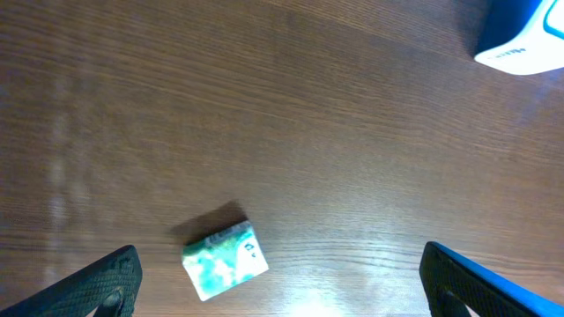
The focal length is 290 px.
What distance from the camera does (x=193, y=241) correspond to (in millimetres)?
299

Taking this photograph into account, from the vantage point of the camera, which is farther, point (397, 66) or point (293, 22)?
point (397, 66)

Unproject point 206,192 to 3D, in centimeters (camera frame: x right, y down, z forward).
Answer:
(-7.7, 3.4, 29.3)

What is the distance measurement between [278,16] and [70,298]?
27.5 centimetres

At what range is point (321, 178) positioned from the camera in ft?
1.054

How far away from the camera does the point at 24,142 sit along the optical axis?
0.245m

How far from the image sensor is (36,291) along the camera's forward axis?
10.66 inches

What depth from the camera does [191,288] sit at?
0.309 meters

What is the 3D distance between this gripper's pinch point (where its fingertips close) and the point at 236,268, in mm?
210

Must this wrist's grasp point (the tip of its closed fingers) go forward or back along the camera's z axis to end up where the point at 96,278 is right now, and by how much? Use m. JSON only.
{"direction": "back", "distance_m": 0.022}

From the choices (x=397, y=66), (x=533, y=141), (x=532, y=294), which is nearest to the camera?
(x=532, y=294)

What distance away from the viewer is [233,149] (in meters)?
0.291

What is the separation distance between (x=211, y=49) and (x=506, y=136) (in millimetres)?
387

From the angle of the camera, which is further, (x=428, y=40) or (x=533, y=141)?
(x=533, y=141)

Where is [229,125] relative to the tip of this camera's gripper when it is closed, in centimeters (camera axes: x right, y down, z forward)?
(-5.2, -6.7, 19.0)

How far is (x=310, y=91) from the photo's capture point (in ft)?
0.980

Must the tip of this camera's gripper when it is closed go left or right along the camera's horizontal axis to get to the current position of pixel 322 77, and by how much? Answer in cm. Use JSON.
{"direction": "right", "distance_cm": 4.2}

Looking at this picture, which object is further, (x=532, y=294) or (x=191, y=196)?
(x=191, y=196)

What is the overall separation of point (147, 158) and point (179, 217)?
67mm

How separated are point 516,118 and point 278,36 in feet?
1.098

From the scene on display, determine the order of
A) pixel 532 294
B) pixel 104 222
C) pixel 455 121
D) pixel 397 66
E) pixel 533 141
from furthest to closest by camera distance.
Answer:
pixel 533 141, pixel 455 121, pixel 397 66, pixel 104 222, pixel 532 294

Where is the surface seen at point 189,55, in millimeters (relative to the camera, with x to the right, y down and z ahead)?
(-86, -95, 264)

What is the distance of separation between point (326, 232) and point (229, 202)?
0.121 metres

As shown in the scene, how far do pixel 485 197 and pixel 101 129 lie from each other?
46.8 centimetres

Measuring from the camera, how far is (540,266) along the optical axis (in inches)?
17.59

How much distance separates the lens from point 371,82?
0.313 meters

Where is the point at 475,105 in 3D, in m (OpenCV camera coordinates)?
(0.241, -0.067, 0.354)
